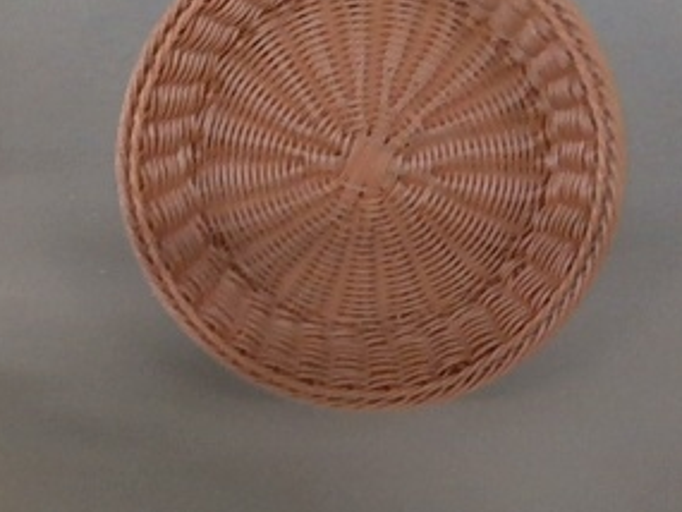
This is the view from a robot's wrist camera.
If you measured straight from point x=238, y=252 to point x=221, y=266 with a ruler, what would you get? [millimetres] -> Roughly 14 mm
Tell me if point x=221, y=266 is nearer to the camera than 300 mm. -> No
So how far away from us is point x=53, y=489 in this picture? [millimetres] -> Roughly 654 mm
Under 400 mm from the camera, point x=262, y=61? -> No
How far into the scene is point x=230, y=331, counting from the camera? [millimetres] -> Roughly 577 mm
